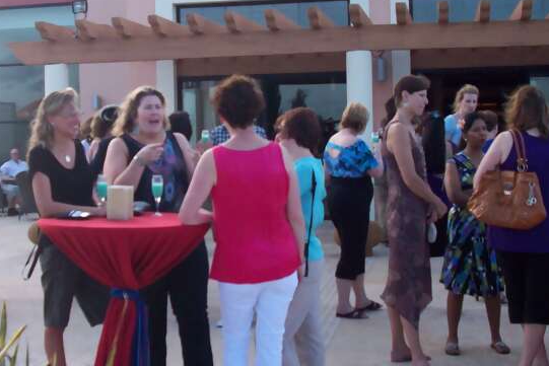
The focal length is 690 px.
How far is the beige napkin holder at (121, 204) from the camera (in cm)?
297.0
